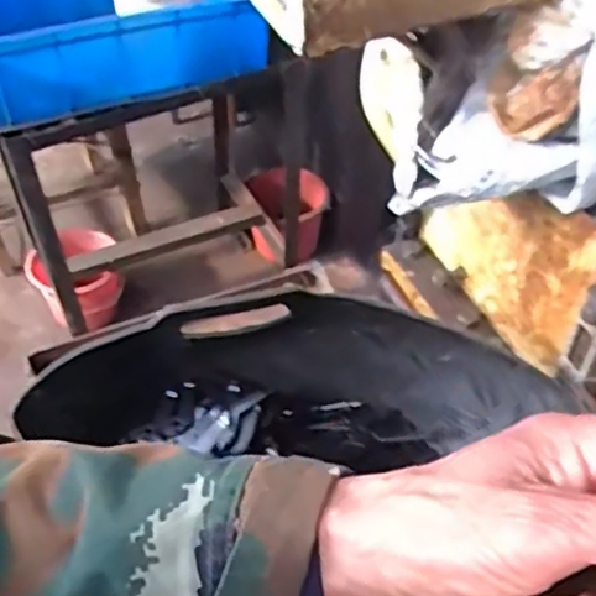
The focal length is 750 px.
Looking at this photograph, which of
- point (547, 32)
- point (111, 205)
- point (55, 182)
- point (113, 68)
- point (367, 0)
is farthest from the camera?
point (55, 182)

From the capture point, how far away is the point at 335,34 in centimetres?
47.1

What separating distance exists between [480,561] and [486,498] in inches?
0.74

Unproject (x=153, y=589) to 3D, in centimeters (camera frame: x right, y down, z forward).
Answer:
(-5.1, 10.3, 25.5)

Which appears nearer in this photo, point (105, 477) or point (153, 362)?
point (105, 477)

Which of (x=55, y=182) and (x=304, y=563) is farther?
(x=55, y=182)

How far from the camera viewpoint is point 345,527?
0.24 m

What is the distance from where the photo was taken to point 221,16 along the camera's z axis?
4.075ft

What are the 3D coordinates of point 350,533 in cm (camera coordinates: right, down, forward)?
(1.7, 7.8, 24.2)

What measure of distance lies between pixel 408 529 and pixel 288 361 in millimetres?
454

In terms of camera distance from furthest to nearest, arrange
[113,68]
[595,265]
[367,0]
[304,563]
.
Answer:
1. [113,68]
2. [595,265]
3. [367,0]
4. [304,563]

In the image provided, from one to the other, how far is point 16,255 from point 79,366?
163.4 cm

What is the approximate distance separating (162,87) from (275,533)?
1.17m

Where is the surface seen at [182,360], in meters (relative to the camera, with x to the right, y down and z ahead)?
(-0.104, 0.058, 0.664)

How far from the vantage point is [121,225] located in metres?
2.10

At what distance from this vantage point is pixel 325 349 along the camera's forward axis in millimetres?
676

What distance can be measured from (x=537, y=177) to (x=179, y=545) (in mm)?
405

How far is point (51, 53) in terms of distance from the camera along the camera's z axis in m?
1.18

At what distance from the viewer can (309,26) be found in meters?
0.46

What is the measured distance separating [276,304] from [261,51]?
85.7cm

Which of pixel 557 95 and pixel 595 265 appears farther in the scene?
pixel 595 265

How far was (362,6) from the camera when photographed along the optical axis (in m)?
0.46

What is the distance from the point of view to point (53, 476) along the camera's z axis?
280 millimetres
